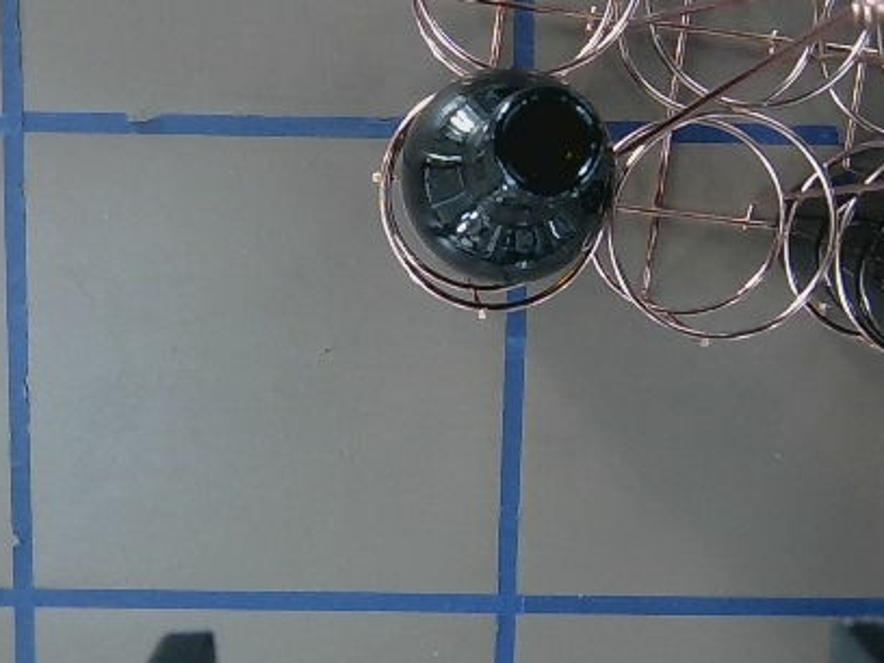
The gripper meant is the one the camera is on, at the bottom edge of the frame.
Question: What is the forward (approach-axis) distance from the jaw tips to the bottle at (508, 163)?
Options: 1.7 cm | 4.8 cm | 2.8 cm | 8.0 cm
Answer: 8.0 cm

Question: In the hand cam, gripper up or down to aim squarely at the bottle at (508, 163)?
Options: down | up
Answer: up

